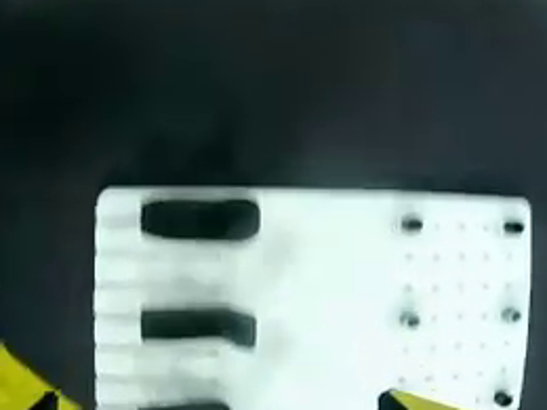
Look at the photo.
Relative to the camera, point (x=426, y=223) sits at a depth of 11 inches.
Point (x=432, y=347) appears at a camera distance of 11 inches.
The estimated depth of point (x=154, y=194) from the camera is 11 inches.
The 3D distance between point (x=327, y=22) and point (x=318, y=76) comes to 2 inches.
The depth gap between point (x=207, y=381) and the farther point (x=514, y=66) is 2 inches.
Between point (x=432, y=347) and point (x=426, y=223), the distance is 3 inches.
